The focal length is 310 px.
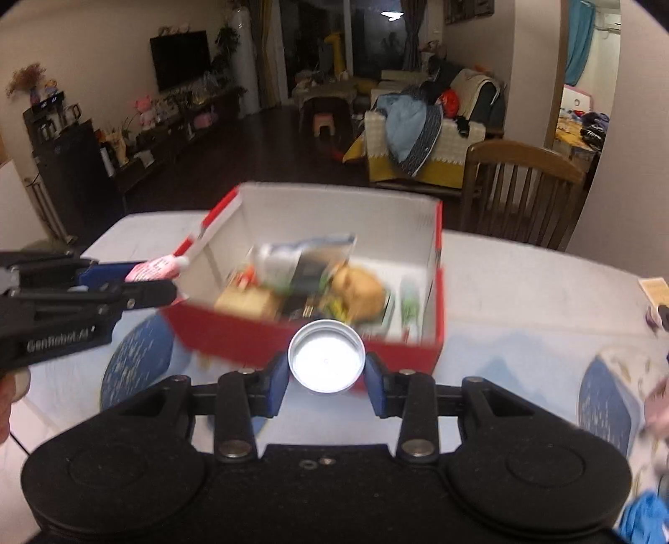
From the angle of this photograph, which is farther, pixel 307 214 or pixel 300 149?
pixel 300 149

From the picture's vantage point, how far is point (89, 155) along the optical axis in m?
1.606

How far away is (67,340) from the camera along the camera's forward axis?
9.7 centimetres

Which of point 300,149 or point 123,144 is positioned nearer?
point 123,144

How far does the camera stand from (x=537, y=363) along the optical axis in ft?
0.975

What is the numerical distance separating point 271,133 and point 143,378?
3.315 metres

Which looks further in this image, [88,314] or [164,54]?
[164,54]

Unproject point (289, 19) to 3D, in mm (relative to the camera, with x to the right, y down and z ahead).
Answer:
(-548, -3764, 3162)

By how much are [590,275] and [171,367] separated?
0.644 meters

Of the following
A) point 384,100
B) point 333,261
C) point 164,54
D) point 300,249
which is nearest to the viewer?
point 300,249

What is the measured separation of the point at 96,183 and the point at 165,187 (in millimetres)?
685

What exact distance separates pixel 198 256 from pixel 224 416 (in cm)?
30.9

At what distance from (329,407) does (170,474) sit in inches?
10.32

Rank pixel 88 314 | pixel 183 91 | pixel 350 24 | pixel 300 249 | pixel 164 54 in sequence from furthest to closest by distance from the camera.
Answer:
pixel 350 24 → pixel 183 91 → pixel 164 54 → pixel 300 249 → pixel 88 314

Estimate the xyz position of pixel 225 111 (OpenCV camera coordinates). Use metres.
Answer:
(-1.311, -2.230, 3.363)

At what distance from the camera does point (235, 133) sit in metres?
3.240

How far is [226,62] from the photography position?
3.175 meters

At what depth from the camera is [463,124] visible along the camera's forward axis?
1.437 metres

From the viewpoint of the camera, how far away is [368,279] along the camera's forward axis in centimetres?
31.9

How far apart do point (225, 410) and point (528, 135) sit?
81.67 inches

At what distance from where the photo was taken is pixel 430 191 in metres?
1.772

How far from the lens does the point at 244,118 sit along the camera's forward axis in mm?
3711

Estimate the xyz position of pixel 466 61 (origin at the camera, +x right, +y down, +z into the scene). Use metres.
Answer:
(1.243, -2.033, 2.064)
